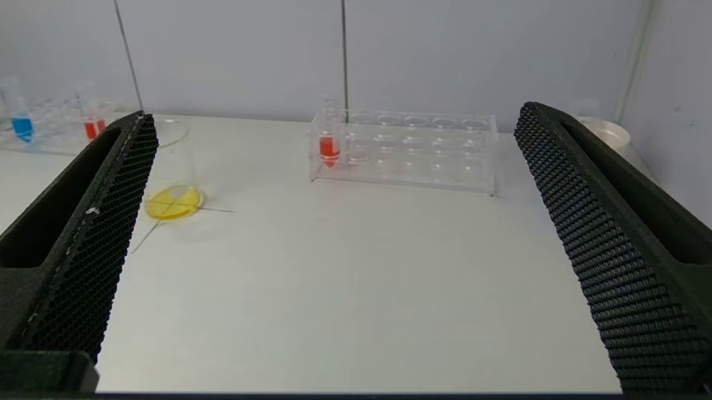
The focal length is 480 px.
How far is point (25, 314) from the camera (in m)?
0.069
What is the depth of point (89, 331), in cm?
8.6
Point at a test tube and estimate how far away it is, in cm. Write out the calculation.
Pixel: (10, 89)
Edges: (6, 78), (27, 143)
Apparent span = sqrt((27 - 6)**2 + (143 - 78)**2) = 68 px
Physical span ~ 11.1 cm
Distance from the camera = focal length * physical span / apparent span = 480 * 11.1 / 68 = 78.4 cm
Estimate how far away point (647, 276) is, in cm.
7.7
